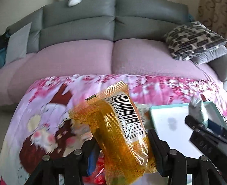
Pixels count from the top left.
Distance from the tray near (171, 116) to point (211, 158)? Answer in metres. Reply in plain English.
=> The actual distance between point (211, 158) and the tray near (171, 116) is close to 0.238m.
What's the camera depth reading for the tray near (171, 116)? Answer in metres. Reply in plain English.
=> In camera coordinates, the tray near (171, 116) has a depth of 0.296m.
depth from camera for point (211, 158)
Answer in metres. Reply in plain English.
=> Point (211, 158) has a depth from the camera of 0.068m.
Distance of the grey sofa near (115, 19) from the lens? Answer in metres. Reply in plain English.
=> The grey sofa near (115, 19) sits 0.840m from the camera.
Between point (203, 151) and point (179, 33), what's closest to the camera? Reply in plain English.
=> The nearer to the camera, of point (203, 151) and point (179, 33), is point (203, 151).
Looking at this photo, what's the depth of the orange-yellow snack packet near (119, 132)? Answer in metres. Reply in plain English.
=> Looking through the camera, the orange-yellow snack packet near (119, 132) is about 0.082m away.
